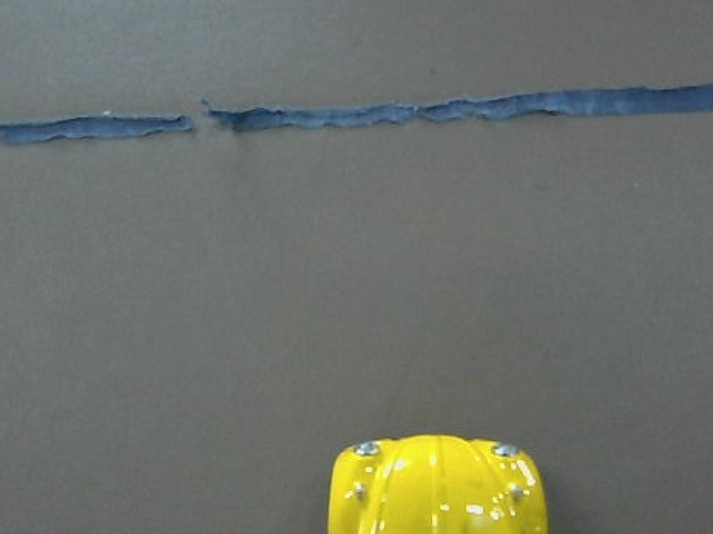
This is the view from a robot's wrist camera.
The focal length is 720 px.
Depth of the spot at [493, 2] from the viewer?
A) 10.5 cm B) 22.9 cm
B) 22.9 cm
